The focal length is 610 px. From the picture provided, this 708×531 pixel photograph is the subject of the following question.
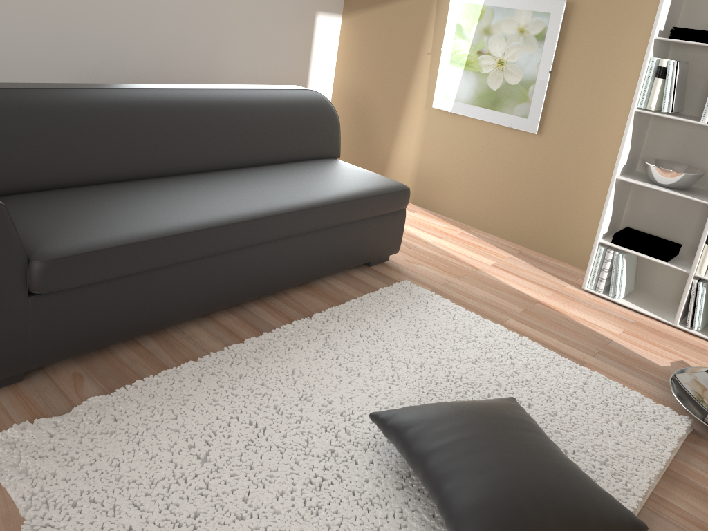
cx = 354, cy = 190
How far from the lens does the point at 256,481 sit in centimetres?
171

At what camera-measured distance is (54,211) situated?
223cm

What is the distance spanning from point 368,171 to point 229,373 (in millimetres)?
1568

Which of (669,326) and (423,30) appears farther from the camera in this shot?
(423,30)

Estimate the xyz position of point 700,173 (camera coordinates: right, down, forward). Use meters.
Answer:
(1.82, -0.09, 3.20)

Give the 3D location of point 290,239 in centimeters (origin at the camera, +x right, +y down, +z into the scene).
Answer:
(-29, 22, 275)

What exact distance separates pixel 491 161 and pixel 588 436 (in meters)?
2.25

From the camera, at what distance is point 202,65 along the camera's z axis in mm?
4030

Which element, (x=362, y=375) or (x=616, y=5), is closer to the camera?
(x=362, y=375)

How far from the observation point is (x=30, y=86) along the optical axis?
99.0 inches

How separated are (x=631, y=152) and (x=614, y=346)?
3.56 feet

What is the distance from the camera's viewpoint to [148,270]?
2239 millimetres

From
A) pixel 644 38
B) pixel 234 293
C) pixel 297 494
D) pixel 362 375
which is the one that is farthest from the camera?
pixel 644 38

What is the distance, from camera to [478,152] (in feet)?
13.7

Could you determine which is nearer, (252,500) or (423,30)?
(252,500)

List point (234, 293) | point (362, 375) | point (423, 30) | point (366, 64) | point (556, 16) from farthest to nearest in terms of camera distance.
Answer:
1. point (366, 64)
2. point (423, 30)
3. point (556, 16)
4. point (234, 293)
5. point (362, 375)

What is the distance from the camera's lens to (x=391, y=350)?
2.49m

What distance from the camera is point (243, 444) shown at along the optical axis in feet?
6.07

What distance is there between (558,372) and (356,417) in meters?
0.95

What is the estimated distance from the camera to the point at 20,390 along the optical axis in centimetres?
199

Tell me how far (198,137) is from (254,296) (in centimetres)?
83

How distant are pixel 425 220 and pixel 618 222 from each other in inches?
49.7

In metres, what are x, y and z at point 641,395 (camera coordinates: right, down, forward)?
(1.15, 0.82, 2.42)
